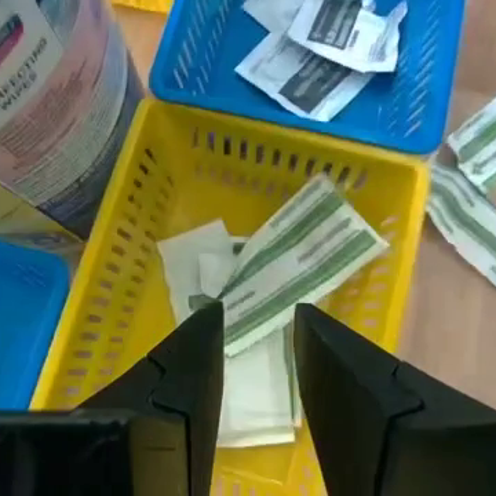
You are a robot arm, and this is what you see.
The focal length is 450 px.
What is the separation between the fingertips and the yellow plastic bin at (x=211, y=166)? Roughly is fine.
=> The yellow plastic bin at (x=211, y=166) is located 11 centimeters from the end effector's fingertips.
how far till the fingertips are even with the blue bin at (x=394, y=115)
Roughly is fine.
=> Only counting the approach direction, the blue bin at (x=394, y=115) is forward of the fingertip plane by 12 centimeters.
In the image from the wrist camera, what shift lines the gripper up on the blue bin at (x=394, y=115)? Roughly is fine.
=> In its own frame, the gripper should go toward the blue bin at (x=394, y=115) by 7 centimeters right and 4 centimeters up.
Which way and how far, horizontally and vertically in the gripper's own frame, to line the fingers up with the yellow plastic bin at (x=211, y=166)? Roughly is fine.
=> The alignment correction needed for the yellow plastic bin at (x=211, y=166) in the gripper's own frame is 2 centimeters left and 2 centimeters up.
